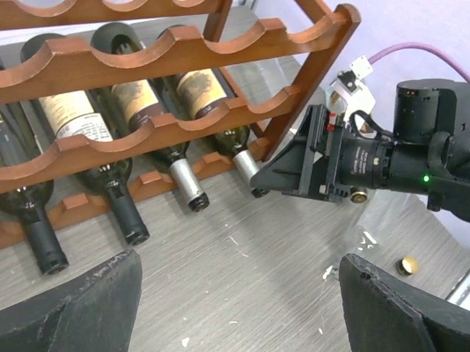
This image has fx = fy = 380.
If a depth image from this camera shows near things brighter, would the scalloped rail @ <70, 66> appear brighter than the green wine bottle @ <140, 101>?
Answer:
yes
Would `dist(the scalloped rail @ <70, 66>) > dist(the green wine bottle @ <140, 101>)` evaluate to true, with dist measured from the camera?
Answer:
no
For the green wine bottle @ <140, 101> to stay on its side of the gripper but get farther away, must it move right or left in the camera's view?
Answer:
left
